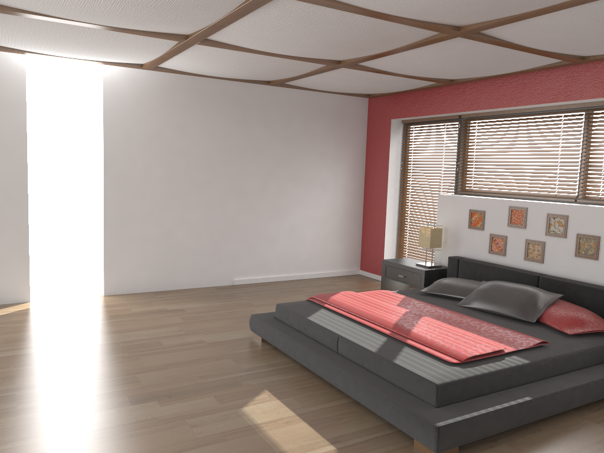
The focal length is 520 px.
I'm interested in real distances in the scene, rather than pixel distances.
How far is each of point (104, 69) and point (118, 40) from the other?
1.50 metres

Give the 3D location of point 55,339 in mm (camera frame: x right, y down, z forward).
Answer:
(-1967, 900, 4167)

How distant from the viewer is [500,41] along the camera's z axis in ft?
12.1

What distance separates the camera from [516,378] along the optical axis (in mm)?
3082

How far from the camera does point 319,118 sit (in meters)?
6.72

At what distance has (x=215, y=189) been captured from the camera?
6105mm

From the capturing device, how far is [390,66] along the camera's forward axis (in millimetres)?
4635

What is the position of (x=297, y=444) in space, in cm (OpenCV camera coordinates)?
(-2, 113, 270)

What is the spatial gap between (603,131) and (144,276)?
4.76m

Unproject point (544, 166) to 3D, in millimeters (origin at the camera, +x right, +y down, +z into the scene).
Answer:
(2326, -574, 5012)

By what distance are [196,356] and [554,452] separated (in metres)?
2.42

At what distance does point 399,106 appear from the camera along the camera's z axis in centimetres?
654

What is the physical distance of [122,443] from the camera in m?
2.65

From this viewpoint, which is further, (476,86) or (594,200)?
(476,86)

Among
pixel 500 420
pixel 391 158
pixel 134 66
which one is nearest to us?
pixel 500 420

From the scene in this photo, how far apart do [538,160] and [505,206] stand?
1.89 ft

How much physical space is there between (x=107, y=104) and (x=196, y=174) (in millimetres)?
1181

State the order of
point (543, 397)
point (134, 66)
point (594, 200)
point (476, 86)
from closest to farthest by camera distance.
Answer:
point (543, 397)
point (594, 200)
point (134, 66)
point (476, 86)

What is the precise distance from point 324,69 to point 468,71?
1.29 metres

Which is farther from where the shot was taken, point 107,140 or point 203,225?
point 203,225

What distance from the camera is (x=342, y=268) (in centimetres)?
716

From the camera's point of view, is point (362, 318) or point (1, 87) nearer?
point (362, 318)

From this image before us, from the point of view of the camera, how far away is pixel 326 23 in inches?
131
